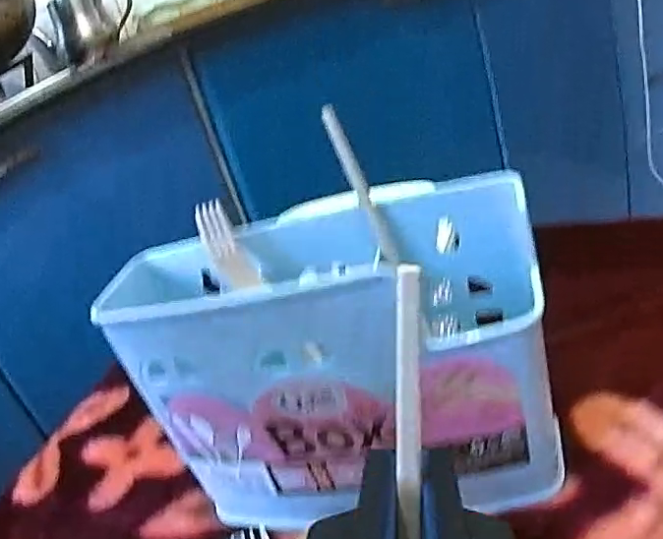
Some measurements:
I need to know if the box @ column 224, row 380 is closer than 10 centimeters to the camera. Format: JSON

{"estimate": false}

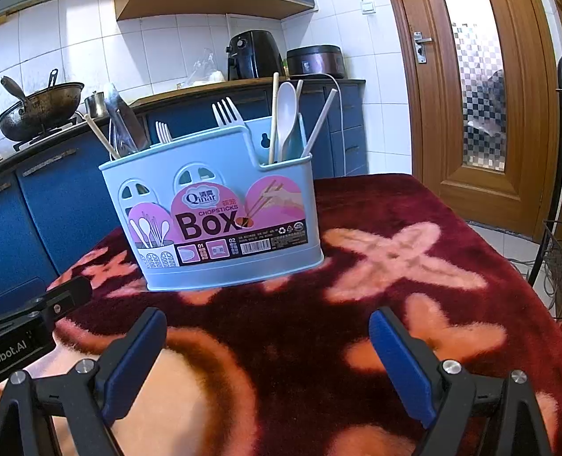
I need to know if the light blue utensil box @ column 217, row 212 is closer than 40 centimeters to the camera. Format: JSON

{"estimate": true}

